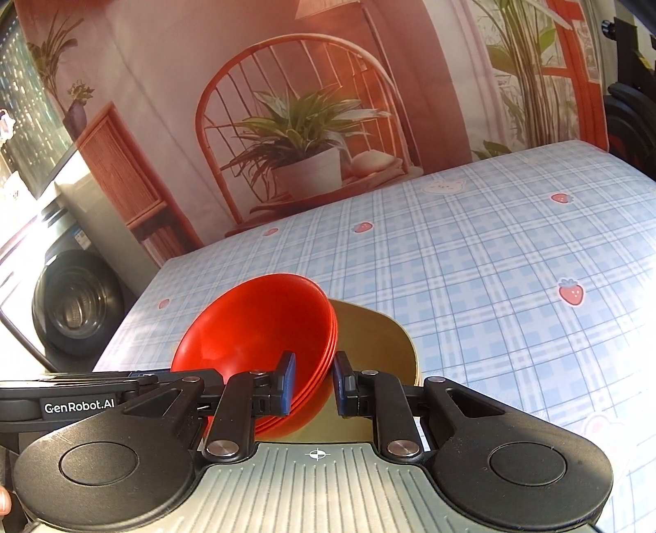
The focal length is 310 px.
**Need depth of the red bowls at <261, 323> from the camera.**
About 20.0 centimetres.

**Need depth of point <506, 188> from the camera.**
About 33.6 centimetres.

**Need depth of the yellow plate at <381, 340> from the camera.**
About 19.2 centimetres.

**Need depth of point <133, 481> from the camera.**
About 4.1 centimetres.

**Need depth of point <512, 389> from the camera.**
About 17.1 centimetres.

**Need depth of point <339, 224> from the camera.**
About 44.5 centimetres.

